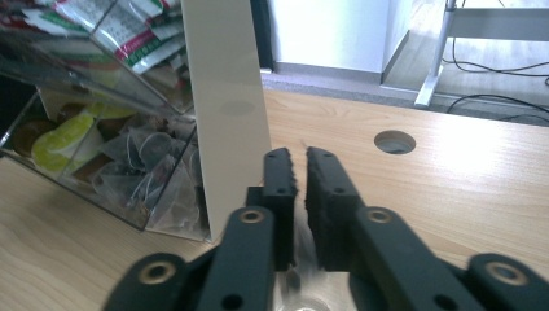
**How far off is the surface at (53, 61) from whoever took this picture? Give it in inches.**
About 8.3 inches

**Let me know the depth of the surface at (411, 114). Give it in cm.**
About 40.1 centimetres

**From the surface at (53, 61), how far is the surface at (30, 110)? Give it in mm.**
About 179 millimetres

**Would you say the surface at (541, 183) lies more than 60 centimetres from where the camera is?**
No

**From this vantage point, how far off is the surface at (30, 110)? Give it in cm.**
About 33.7 centimetres

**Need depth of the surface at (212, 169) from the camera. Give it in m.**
About 0.248 metres

